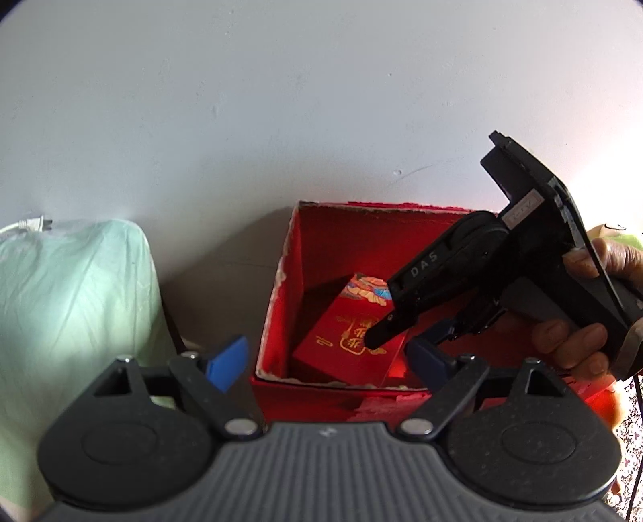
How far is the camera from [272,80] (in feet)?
0.716

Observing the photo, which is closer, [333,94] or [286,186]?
[333,94]

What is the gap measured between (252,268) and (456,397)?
0.302 meters

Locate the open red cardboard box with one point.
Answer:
(281, 281)

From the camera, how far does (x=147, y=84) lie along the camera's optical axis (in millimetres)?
203

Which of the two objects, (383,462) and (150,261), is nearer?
(383,462)

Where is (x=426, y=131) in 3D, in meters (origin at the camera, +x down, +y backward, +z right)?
(-0.126, -0.252, 0.089)

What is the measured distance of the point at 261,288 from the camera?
0.364m

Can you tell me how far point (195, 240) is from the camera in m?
0.315

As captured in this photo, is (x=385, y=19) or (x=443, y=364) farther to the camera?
(x=385, y=19)

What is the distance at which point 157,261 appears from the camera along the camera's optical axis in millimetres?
328

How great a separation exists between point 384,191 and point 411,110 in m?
0.086

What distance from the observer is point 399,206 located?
28.9 cm

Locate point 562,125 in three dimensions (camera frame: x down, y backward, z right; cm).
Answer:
(-16.0, -23.6, 26.1)

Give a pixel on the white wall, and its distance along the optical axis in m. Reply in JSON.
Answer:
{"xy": [281, 100], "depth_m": 0.230}

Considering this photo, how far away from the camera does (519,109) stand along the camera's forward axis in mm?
231

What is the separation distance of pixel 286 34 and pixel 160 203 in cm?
21.1

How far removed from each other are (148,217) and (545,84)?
1.496 ft

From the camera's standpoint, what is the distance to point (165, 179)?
265 mm
